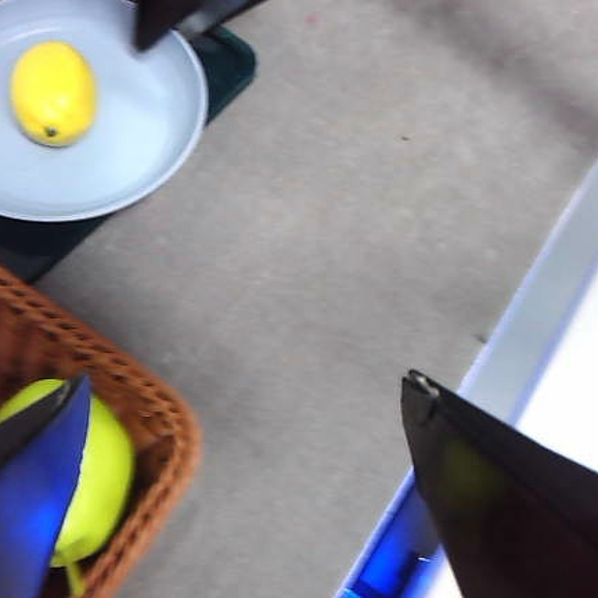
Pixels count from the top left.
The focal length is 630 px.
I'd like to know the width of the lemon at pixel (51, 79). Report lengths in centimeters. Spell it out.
five centimetres
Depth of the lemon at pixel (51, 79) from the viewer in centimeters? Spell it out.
forty-one centimetres
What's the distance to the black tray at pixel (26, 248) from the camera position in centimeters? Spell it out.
forty-one centimetres
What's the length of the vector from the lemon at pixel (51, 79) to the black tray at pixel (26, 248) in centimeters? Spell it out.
eleven centimetres
